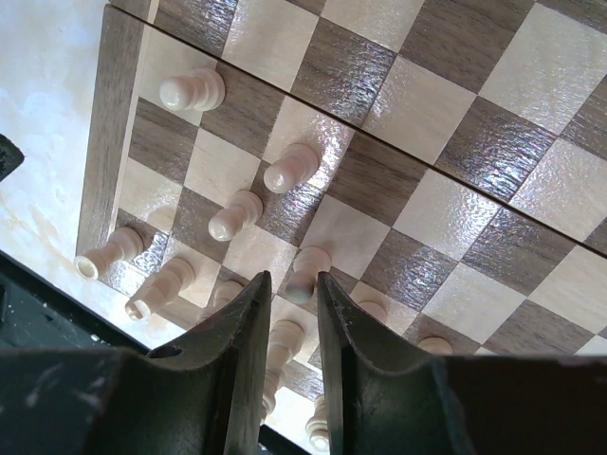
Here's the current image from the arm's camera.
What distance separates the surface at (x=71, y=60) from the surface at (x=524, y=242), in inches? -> Somewhere around 9.1 inches.
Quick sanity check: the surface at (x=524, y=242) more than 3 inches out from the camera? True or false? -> True.
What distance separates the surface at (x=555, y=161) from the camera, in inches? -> 5.0 inches.
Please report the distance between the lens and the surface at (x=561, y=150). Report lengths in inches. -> Depth: 5.0 inches.
